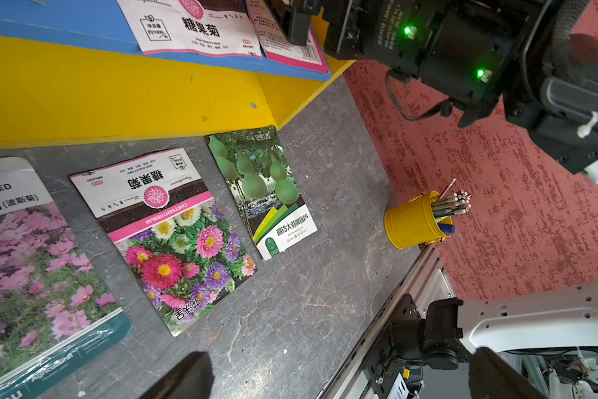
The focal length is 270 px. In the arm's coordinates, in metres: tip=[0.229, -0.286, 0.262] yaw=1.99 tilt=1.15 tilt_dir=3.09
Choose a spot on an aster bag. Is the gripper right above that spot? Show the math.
Aster bag: pixel (148, 198)
Where the gripper would land: (149, 362)
Offset right in the picture ≈ -0.043 m
Offset up in the picture ≈ 0.147 m
Picture right, in the arm's axes = (cos(yaw), sin(yaw)) = (cos(1.99), sin(1.99)) = (-0.407, 0.913)
Picture up, in the arm's axes = (-sin(yaw), cos(yaw)) = (-0.913, -0.407)
Move = offset right × picture right + offset up × picture up = -0.043 × (-0.407, 0.913) + 0.147 × (-0.913, -0.407) = (-0.117, -0.099) m
Goal = tip + move = (0.229, -0.286) + (-0.117, -0.099) = (0.112, -0.385) m
Length of the move = √((-0.117)² + (-0.099)²) = 0.153 m
Lined up (within 0.02 m)? 0.153 ≥ 0.02, so no
